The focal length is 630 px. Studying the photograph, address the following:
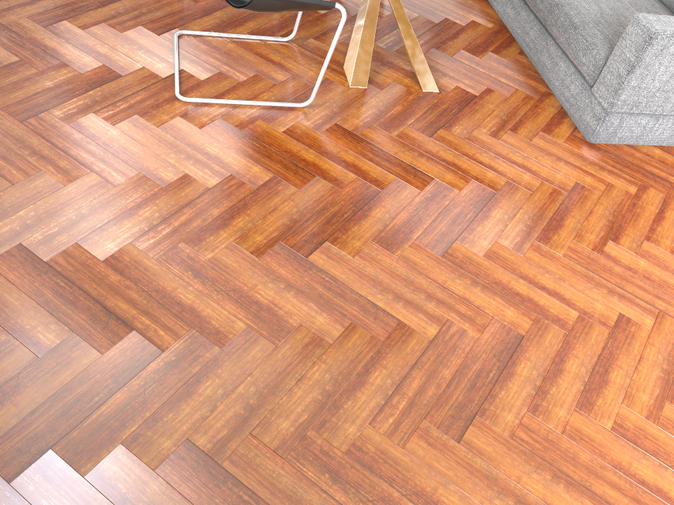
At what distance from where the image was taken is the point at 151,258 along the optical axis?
231cm

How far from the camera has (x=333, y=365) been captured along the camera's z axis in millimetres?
2131

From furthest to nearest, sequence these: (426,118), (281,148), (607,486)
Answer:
1. (426,118)
2. (281,148)
3. (607,486)

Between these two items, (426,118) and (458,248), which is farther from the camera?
(426,118)

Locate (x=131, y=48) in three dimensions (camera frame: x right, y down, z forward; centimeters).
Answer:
(-106, -105, 324)

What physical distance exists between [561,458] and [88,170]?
6.89 feet

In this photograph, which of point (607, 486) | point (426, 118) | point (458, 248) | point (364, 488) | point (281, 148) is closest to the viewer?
point (364, 488)

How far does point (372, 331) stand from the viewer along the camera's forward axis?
227 centimetres

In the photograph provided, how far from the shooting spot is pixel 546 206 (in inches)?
117

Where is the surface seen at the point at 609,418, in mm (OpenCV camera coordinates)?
(955, 581, 2193)

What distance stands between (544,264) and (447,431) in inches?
38.9

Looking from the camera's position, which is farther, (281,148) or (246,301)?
(281,148)

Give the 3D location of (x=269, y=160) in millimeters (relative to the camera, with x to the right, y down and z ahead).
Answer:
(-304, -416, 2824)

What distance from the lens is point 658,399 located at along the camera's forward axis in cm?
229

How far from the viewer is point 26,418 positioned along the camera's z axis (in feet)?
5.94

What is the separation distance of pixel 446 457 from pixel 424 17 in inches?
121

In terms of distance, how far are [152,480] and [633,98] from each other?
9.53ft

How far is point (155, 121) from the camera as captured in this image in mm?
2867

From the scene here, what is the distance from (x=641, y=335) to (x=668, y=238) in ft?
2.31

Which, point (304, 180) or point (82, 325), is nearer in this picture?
point (82, 325)

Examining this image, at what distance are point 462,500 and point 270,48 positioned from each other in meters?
2.59

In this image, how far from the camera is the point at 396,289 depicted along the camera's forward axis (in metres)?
2.43

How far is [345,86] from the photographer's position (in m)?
3.36
